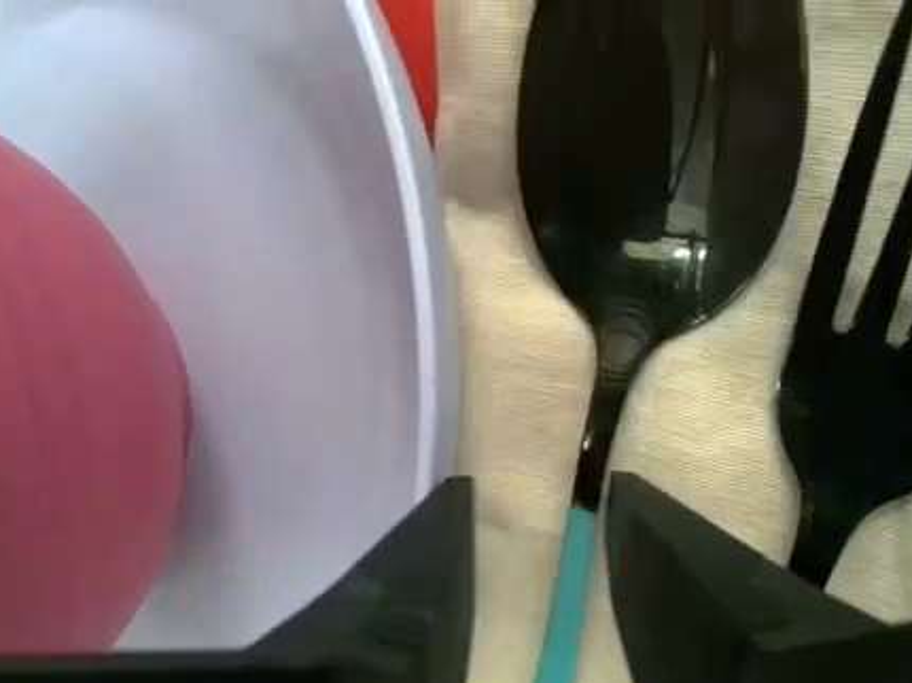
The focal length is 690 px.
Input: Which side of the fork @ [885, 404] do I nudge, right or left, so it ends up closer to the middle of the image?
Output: right
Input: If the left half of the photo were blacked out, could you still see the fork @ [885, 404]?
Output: yes
